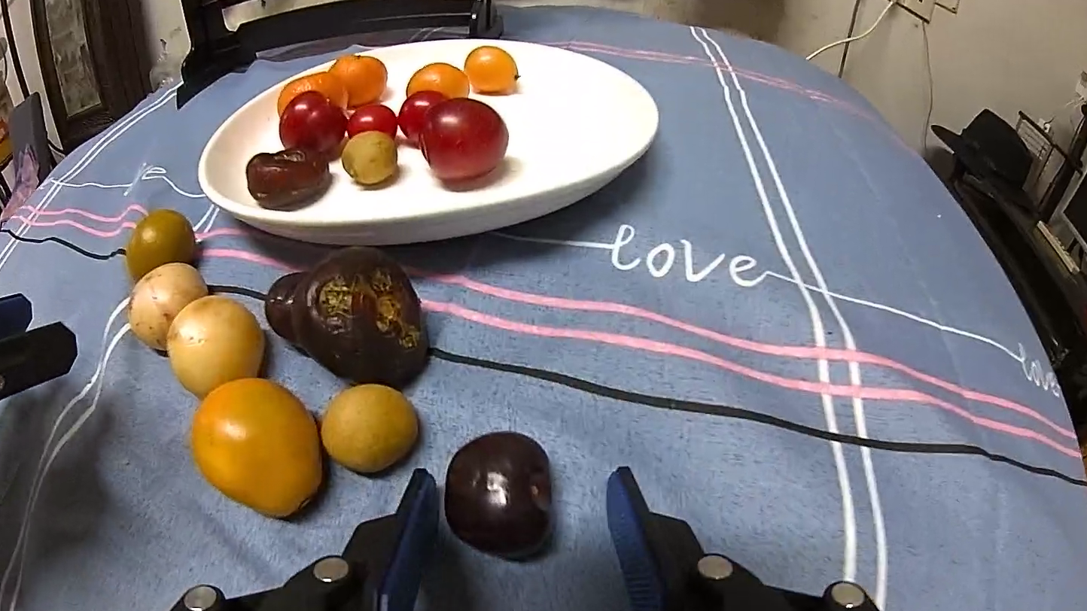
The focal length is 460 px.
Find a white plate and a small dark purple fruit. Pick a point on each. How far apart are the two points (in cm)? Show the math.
White plate: pixel (578, 118), depth ≈ 24.9 cm
Small dark purple fruit: pixel (499, 478), depth ≈ 10.8 cm
Difference across the image ≈ 17.8 cm
Depth difference = 24.9 - 10.8 = 14.1 cm
Distance = sqrt(difference across the image^2 + depth difference^2) = sqrt(17.8^2 + 14.1^2) = 22.7 cm
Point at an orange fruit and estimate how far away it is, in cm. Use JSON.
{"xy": [491, 67], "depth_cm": 26.5}
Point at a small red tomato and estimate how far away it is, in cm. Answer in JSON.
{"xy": [311, 121], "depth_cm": 20.1}
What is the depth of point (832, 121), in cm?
28.3
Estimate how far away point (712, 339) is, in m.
0.158
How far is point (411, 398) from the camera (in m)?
0.144
